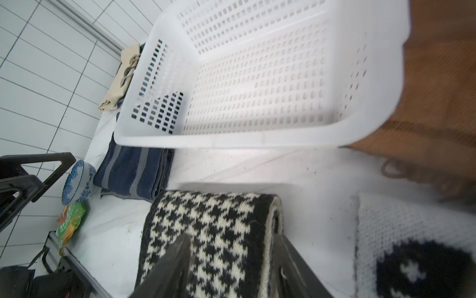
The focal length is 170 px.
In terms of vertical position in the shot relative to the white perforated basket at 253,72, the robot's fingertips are further down.
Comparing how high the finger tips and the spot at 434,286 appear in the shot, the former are higher.
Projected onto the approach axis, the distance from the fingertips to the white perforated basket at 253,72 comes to 26.4 centimeters.
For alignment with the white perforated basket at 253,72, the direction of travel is right.
